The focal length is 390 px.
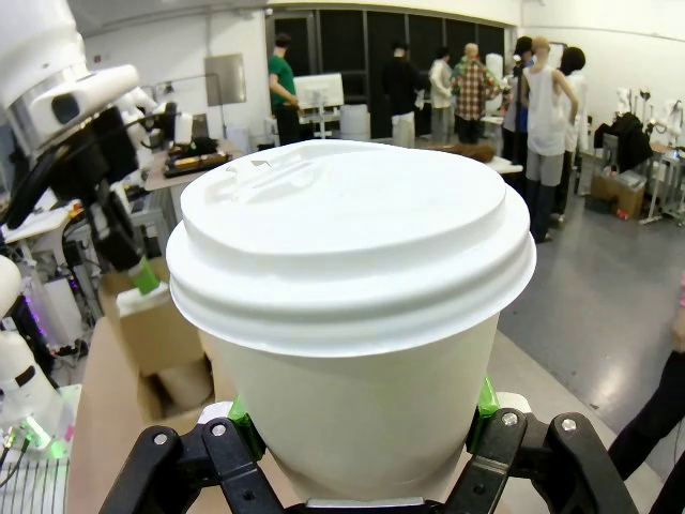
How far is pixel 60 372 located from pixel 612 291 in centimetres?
370.4

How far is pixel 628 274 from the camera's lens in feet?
8.11

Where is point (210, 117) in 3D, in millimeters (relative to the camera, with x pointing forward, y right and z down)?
(5678, -2124, -2372)

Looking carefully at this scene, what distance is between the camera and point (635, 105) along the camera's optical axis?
3736 mm

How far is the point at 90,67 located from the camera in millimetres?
4618

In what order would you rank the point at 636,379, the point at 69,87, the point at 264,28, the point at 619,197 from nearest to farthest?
the point at 69,87, the point at 636,379, the point at 619,197, the point at 264,28

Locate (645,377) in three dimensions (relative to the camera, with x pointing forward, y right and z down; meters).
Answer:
(1.580, 1.631, 0.602)

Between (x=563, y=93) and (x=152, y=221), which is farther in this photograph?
(x=563, y=93)

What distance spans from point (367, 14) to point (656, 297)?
19.692 feet

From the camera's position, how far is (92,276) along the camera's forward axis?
197.3 cm

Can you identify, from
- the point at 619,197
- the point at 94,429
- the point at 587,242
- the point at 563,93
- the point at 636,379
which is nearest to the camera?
the point at 94,429

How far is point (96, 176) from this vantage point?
0.28m

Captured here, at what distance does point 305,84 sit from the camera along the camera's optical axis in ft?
15.21

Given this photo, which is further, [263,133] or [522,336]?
[263,133]

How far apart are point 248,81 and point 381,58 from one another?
2320 mm

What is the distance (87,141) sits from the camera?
26.2 cm

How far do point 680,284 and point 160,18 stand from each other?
7.22 meters

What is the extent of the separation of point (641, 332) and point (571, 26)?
20.211ft

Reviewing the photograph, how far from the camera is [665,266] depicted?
2515mm

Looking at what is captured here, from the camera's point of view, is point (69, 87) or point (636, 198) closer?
point (69, 87)

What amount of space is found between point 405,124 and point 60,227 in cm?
340.0

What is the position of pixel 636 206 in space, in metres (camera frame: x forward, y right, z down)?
(3.327, 3.166, -0.643)

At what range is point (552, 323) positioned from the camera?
2071 millimetres
